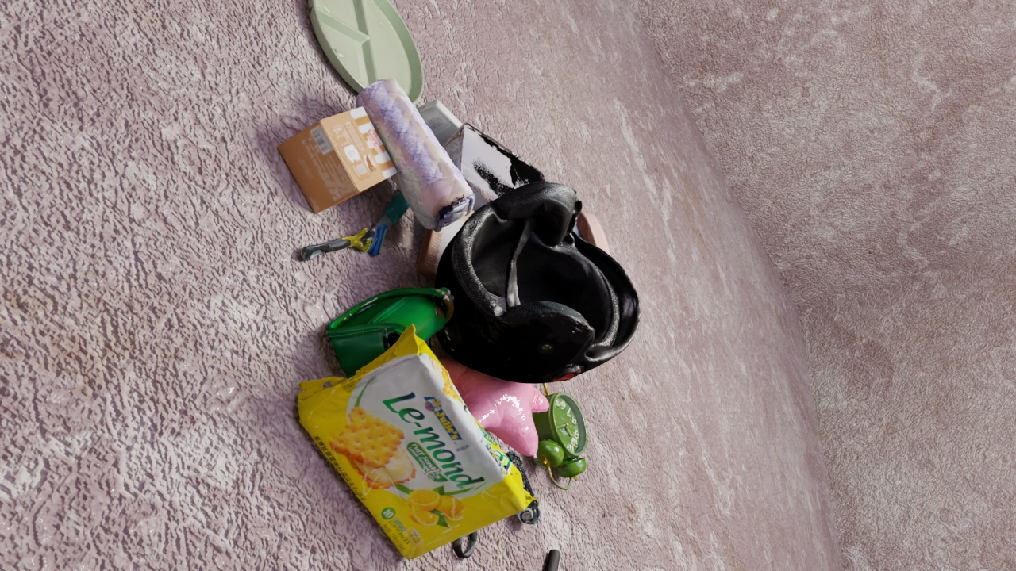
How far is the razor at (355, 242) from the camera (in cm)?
88.7
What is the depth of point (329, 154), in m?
0.85
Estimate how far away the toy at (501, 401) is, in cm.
99.4
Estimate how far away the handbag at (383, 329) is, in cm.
83.6
